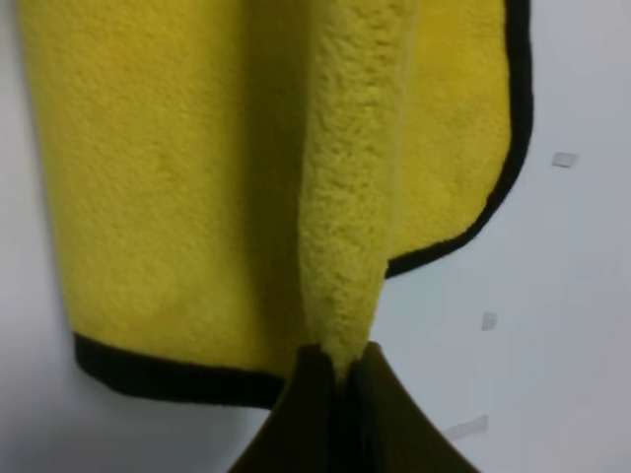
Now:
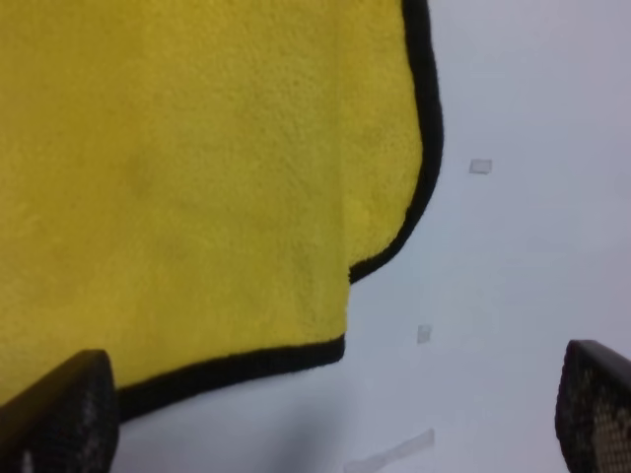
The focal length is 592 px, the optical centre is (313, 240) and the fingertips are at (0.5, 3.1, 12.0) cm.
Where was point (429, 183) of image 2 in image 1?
[513, 171]
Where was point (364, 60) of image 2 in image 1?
[462, 44]
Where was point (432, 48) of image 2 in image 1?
[529, 38]
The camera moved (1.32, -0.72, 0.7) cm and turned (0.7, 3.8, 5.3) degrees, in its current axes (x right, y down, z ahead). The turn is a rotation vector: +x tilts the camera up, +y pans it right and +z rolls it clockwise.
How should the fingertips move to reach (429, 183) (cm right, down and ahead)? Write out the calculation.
Same point in image 1: (513, 171)
Lens distortion: small
Corrected for the turn = (513, 171) rotated by (-0.7, -3.8, -5.3) degrees = (463, 164)
Parallax in x = 463 - 429 = 34 px
Pixels from centre = 463 - 313 = 150 px
Depth = (focal length * move right - pixels from centre * move ahead) / parallax = (592 * 1.32 - 150 * 0.7) / 34 = (781.44 - 105) / 34 = 676.44 / 34 = 19.9 cm
Right of the camera = (x - centre x) * depth / focal length = (429 - 313) * 19.9 / 592 = 3.9 cm
Down from the camera = (y - centre y) * depth / focal length = (183 - 240) * 19.9 / 592 = -1.9 cm
From the fingertips = (right, down, depth) - fingertips = (3.9, -1.9, 19.9) - (0.5, 3.1, 12.0) = (3.4, -5.0, 7.9) cm
Is that point where the fingertips would close? no
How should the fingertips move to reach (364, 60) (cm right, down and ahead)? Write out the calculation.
Same point in image 1: (462, 44)
Lens distortion: small
Corrected for the turn = (462, 44) rotated by (-0.7, -3.8, -5.3) degrees = (402, 44)
Parallax in x = 402 - 364 = 38 px
Pixels from centre = 402 - 313 = 89 px
Depth = (focal length * move right - pixels from centre * move ahead) / parallax = (592 * 1.32 - 89 * 0.7) / 38 = (781.44 - 62.3) / 38 = 719.14 / 38 = 18.9 cm
Right of the camera = (x - centre x) * depth / focal length = (364 - 313) * 18.9 / 592 = 1.6 cm
Down from the camera = (y - centre y) * depth / focal length = (60 - 240) * 18.9 / 592 = -5.7 cm
From the fingertips = (right, down, depth) - fingertips = (1.6, -5.7, 18.9) - (0.5, 3.1, 12.0) = (1.1, -8.8, 6.9) cm
Is that point where the fingertips would close? no
